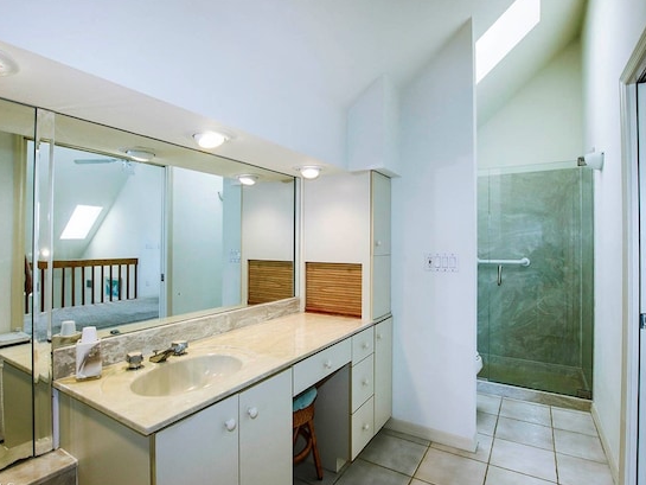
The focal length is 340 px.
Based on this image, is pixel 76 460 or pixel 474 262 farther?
pixel 474 262

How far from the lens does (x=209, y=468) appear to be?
1.12 meters

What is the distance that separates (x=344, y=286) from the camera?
2422mm

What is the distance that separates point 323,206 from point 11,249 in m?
1.71

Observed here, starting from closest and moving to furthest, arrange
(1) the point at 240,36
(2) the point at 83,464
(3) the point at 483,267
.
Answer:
(2) the point at 83,464 < (1) the point at 240,36 < (3) the point at 483,267

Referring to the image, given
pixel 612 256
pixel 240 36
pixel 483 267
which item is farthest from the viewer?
pixel 483 267

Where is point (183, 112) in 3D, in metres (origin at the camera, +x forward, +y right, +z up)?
(1.28, -0.52, 0.49)

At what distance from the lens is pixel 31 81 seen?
102cm

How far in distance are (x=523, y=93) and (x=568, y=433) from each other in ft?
10.2

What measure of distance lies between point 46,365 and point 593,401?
3579 mm

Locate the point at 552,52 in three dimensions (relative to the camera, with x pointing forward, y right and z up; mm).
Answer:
(3356, 2197, 1813)

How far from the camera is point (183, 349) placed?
1552mm

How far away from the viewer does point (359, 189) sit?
2.32 m

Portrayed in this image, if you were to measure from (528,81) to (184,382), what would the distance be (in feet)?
13.3

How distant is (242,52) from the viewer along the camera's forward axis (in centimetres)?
144

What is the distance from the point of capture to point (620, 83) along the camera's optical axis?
5.75 ft

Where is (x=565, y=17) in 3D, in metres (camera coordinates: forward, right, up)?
(2.90, 2.00, 1.86)

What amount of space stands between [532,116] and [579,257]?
1474mm

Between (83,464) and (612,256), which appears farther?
(612,256)

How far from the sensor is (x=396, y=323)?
2.48m

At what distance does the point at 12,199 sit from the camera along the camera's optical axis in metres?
1.25

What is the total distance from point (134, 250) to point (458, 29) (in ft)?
7.50
